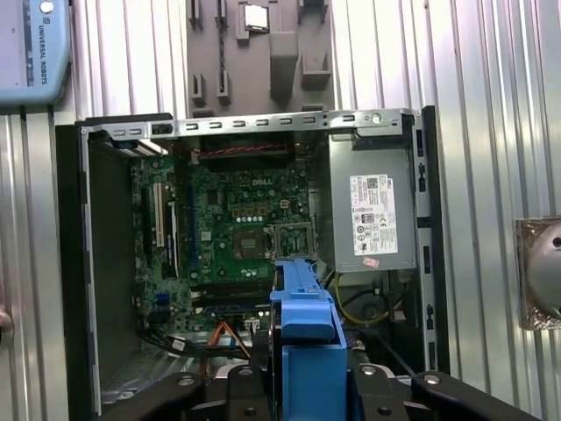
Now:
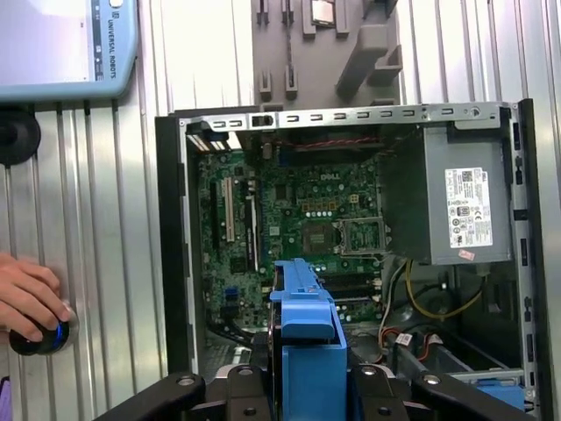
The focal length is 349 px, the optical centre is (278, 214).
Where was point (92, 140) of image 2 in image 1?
[28, 146]
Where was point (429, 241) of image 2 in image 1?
[334, 249]
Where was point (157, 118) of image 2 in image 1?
[57, 127]
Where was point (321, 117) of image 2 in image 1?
[220, 125]
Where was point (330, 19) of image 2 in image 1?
[265, 24]
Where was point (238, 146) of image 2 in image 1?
[166, 152]
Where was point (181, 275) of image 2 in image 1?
[82, 282]
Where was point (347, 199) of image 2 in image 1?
[278, 204]
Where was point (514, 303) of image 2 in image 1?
[417, 311]
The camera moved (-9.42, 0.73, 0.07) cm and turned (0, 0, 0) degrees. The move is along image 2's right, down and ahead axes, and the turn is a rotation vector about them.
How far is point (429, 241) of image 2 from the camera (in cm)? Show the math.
Match in image 1: (334, 249)
Lens distortion: small
Corrected for the turn = (334, 249) rotated by (0, 0, 0) degrees = (334, 249)
Shift in x = 334 − 429 = -95 px
Pixels from centre = 334 − 278 = 56 px
Depth = (focal length × move right − pixels from centre × move ahead) ÷ shift = (349 × (-9.42) − 56 × 0.07) ÷ (-95) = (-3287.58 − 3.92) ÷ (-95) = -3291.5 ÷ (-95) = 34.6 cm
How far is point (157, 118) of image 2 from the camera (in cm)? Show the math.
Match in image 1: (57, 127)
Lens distortion: small
Corrected for the turn = (57, 127) rotated by (0, 0, 0) degrees = (57, 127)
Shift in x = 57 − 157 = -100 px
Pixels from centre = 57 − 278 = -221 px
Depth = (focal length × move right − pixels from centre × move ahead) ÷ shift = (349 × (-9.42) − (-221) × 0.07) ÷ (-100) = (-3287.58 − (-15.47)) ÷ (-100) = -3272.11 ÷ (-100) = 32.7 cm
